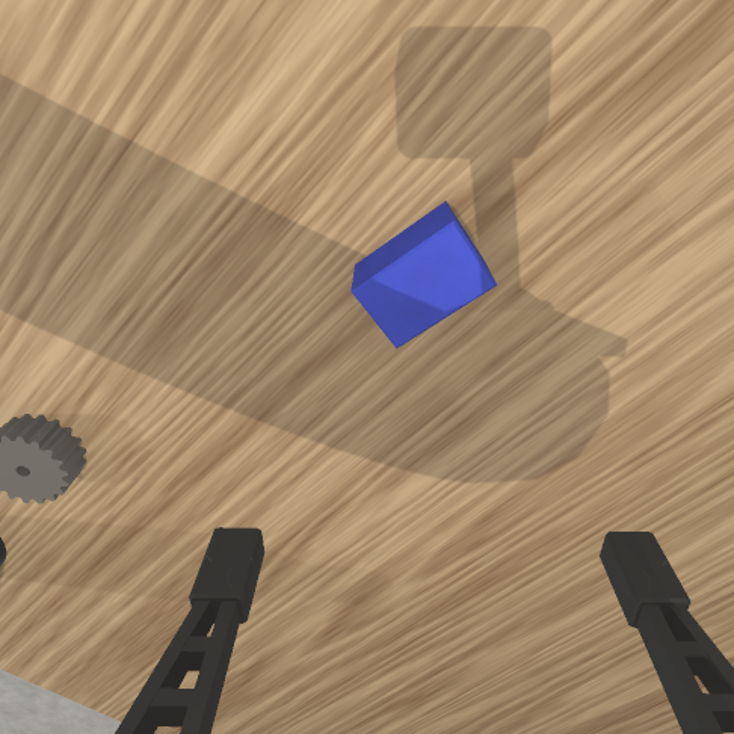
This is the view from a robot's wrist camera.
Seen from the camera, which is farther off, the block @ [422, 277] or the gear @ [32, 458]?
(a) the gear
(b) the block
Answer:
a
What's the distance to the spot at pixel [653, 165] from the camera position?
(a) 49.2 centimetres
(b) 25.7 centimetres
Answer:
b
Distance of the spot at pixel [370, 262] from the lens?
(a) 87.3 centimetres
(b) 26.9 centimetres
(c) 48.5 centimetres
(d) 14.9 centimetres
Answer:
b
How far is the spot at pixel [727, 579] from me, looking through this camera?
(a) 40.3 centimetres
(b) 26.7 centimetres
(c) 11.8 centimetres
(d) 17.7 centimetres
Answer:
a
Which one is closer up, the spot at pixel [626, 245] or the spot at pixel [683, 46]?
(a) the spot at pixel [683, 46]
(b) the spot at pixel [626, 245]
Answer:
a
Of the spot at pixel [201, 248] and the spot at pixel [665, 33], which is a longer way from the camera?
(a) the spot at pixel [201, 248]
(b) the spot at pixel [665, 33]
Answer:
a
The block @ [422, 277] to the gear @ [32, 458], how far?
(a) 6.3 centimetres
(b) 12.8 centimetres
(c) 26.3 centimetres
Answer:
c
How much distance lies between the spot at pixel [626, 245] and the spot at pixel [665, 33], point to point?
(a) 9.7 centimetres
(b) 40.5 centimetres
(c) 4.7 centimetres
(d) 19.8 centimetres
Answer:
a
